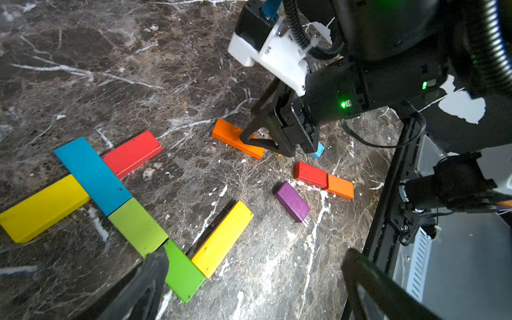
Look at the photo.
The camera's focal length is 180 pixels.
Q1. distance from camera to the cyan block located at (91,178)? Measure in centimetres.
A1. about 20.0 cm

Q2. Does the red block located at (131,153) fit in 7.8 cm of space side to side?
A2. yes

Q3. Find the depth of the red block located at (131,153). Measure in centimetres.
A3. about 22.4 cm

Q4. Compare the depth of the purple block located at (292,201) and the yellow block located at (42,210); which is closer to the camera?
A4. the yellow block

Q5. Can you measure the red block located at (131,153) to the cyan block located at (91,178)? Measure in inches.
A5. about 1.8 in

